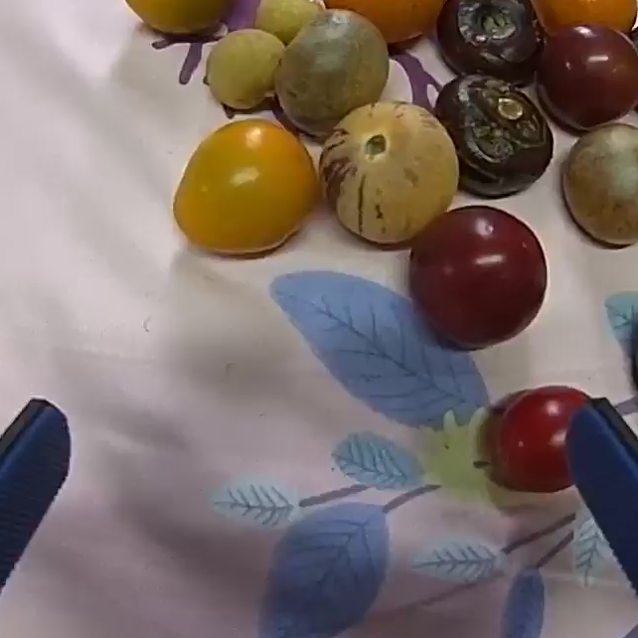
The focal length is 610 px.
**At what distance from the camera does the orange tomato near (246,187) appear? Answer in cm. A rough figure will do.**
17 cm

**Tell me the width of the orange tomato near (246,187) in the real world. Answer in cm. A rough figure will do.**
4 cm

